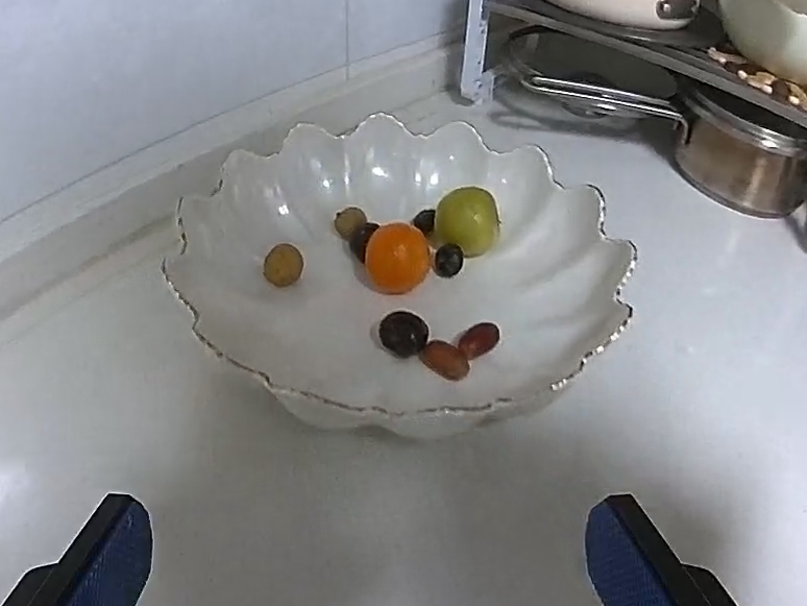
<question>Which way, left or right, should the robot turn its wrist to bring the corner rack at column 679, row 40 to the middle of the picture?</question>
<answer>right</answer>
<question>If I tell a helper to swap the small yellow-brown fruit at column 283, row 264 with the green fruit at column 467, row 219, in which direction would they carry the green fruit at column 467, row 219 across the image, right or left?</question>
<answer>left</answer>
